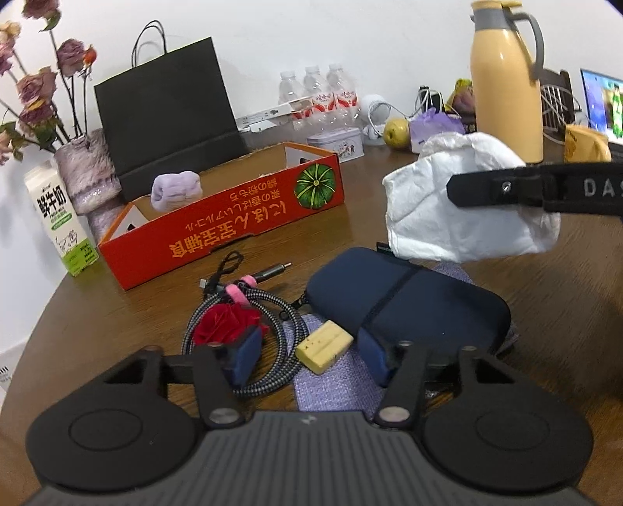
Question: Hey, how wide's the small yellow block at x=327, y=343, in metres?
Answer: 0.023 m.

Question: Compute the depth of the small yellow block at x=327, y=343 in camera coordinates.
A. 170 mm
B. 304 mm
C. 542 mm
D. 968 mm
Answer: A

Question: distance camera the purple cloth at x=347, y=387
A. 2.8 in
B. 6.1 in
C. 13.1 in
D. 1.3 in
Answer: B

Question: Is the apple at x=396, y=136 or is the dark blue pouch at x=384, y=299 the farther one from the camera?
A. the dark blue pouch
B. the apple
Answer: B

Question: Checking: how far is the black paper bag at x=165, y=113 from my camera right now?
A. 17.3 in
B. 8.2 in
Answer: A

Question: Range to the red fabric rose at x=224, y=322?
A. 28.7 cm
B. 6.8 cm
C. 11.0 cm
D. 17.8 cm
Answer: D

